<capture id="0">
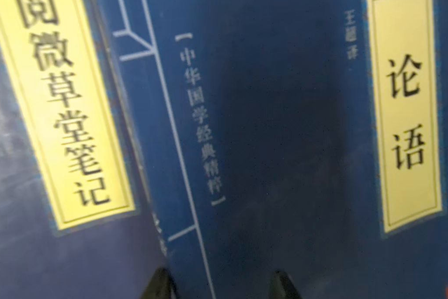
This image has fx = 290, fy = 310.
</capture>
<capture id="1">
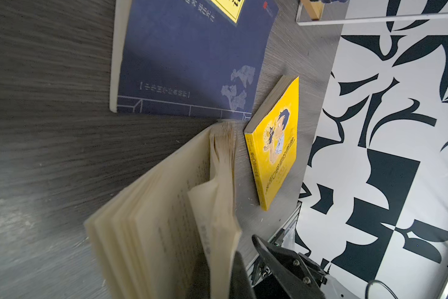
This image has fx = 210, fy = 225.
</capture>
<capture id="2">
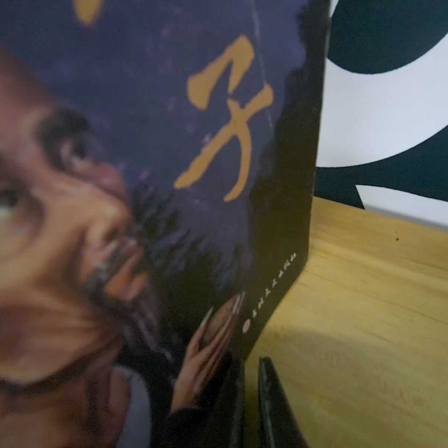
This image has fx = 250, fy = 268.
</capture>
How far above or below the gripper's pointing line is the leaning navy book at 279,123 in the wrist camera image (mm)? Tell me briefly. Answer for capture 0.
Go 42mm up.
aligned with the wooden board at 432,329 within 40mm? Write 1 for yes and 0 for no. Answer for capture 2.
0
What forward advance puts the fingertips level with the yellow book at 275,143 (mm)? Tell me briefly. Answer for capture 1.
Approx. 264mm.
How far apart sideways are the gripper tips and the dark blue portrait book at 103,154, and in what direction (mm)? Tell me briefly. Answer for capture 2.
Close to 24mm to the left.
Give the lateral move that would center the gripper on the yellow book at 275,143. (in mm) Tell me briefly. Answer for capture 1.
It's 105mm to the right.
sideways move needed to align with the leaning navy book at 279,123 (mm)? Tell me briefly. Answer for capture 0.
Around 19mm to the right.
